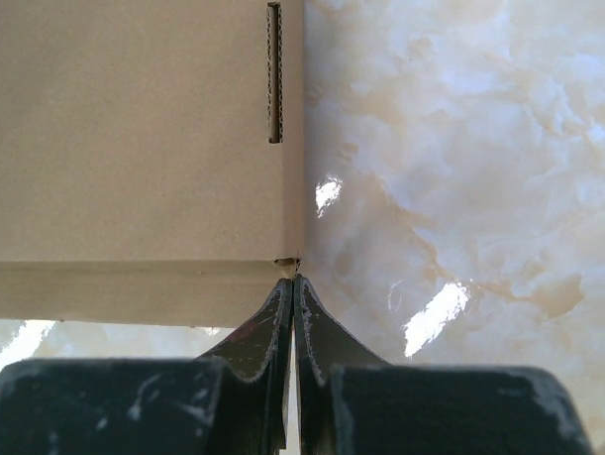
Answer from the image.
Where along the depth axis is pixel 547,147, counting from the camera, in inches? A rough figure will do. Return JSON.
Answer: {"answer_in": 6}
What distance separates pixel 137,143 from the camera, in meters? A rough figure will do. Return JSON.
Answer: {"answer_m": 0.14}
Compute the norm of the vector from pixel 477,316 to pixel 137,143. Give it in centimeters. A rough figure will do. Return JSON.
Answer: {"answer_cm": 15}
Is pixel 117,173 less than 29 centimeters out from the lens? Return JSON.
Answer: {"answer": true}
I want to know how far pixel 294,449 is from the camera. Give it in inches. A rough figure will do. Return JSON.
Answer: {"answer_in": 4}
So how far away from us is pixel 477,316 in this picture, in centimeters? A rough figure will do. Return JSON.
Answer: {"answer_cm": 17}
